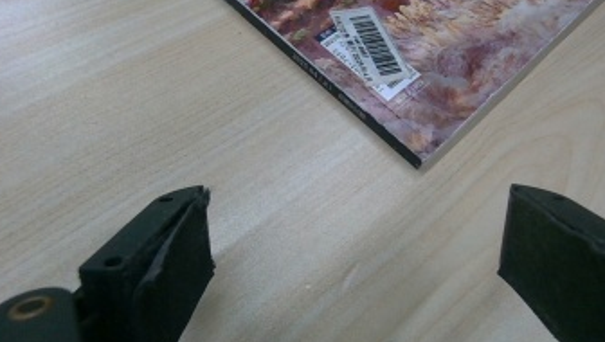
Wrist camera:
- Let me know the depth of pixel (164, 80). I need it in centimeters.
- 14 cm.
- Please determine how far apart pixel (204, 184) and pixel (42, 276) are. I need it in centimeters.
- 5 cm.
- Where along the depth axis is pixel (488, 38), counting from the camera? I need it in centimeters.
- 16 cm.
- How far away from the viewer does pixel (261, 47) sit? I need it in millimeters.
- 156 mm.
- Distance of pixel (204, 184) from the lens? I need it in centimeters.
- 13 cm.
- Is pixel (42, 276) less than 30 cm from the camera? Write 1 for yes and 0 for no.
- 1
